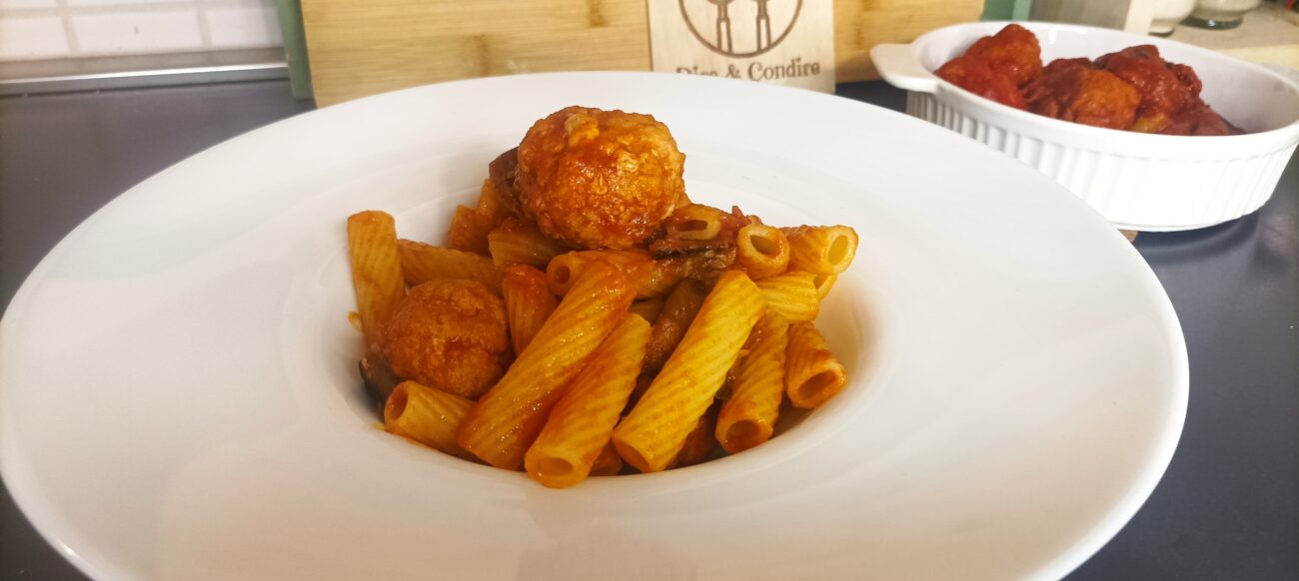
estimated 3D distance, the large meatball on pasta at pixel (599, 177) to the tube-shaped pasta at pixel (546, 367) (inches) ... 1.8
lens-to-tube-shaped pasta at pixel (546, 367) distance (inches) ... 11.2
camera-nearest of the surface at (351, 165) and the large meatball on pasta at pixel (599, 177) ... large meatball on pasta at pixel (599, 177)
lens-to-surface at (1028, 276) distance (inches) ... 11.8
the surface at (1033, 456) to the surface at (351, 165) straight line (inches) ... 7.9
camera-to-surface at (1033, 456) distance (inches) ... 9.7
